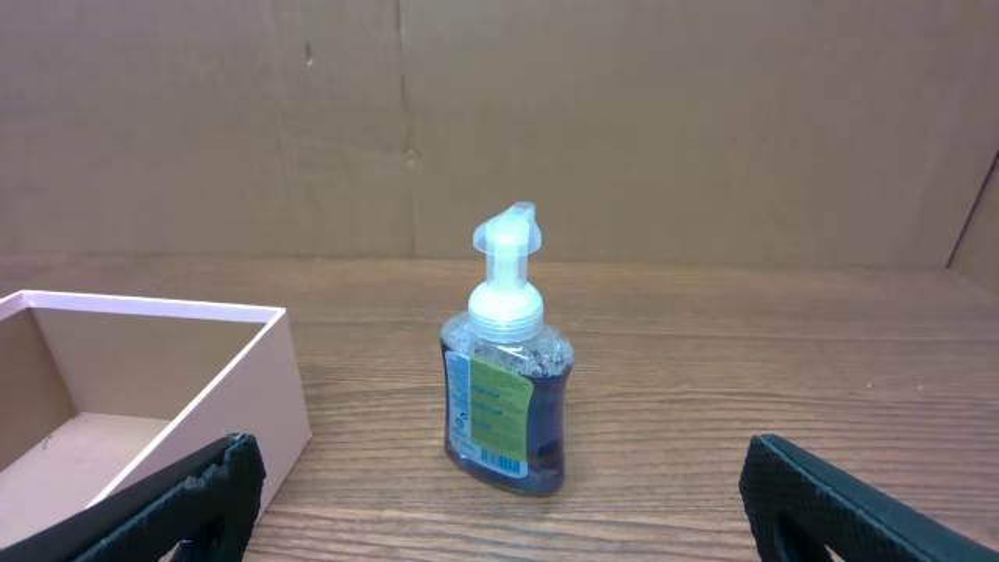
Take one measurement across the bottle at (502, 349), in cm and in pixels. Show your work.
Physical size ≈ 7.4 cm
Endpoints: (442, 352), (570, 346)
Size in the image = √((570 − 442)² + (352 − 346)²) = 128 px
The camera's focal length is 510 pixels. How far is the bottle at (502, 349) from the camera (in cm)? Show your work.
Depth = focal length × physical size ÷ size in the image = 510 × 7.4 ÷ 128 = 29.5 cm
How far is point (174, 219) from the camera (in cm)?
62.4
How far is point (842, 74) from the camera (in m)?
0.530
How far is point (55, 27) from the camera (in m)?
0.531
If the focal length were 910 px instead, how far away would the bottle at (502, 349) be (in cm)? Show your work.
Depth = focal length × physical size ÷ size in the image = 910 × 7.4 ÷ 128 = 52.6 cm
